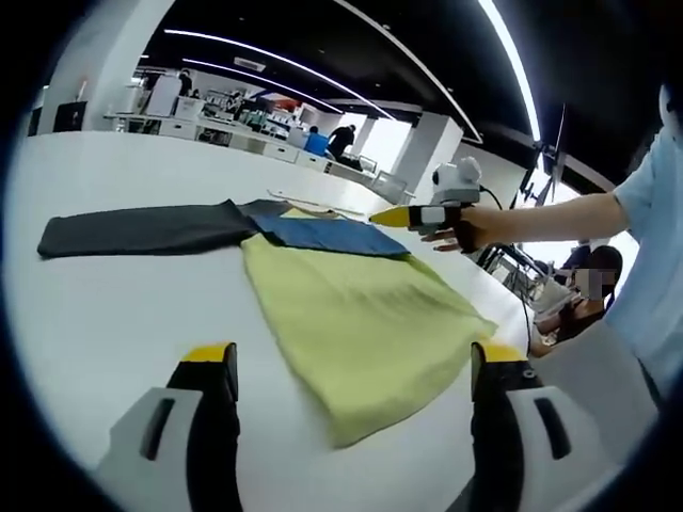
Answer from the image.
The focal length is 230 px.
Q1. Which is closer to the camera if you compare the spot at column 432, row 92 and the spot at column 310, row 226? Tell me briefly.
A1. The spot at column 310, row 226.

Q2. Roughly how far is the spot at column 376, row 72 from the spot at column 310, row 226 in the actual scene? Tell me briefly.
A2. Estimated: 441 centimeters.

Q3. what is distance between the spot at column 391, row 156 and the spot at column 352, row 89
Tell me briefly.
A3. Somewhere around 200 centimeters.

Q4. Tell me the distance between the spot at column 376, row 115 and the spot at column 432, row 92. Tell me briefly.
A4. Around 254 centimeters.

Q5. So how far away from us is the spot at column 376, row 72 in this picture? Tell me briefly.
A5. Close to 324 centimeters.

Q6. what depth is the spot at column 391, row 156 at
Tell me briefly.
A6. Looks like 526 centimeters.

